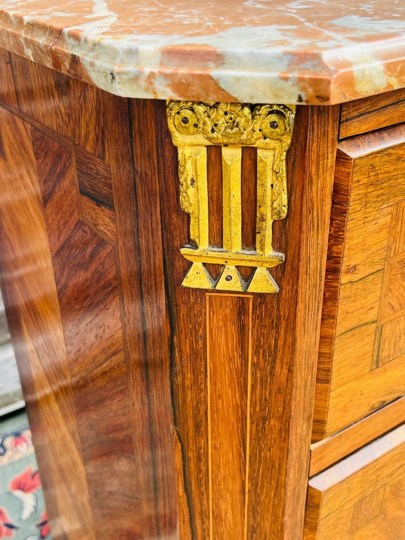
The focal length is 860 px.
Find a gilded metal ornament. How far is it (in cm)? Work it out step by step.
Location: (194, 186)
Opposite edges: (228, 104), (235, 290)
Size in pixels = √((235 - 228)² + (290 - 104)²) = 186 px
Physical size ≈ 10.5 cm
Distance from the camera = focal length × physical size / size in pixels = 860 × 10.5 / 186 = 48.5 cm
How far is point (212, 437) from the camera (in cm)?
57.4
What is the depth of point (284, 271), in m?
0.508
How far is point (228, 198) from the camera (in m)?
0.490
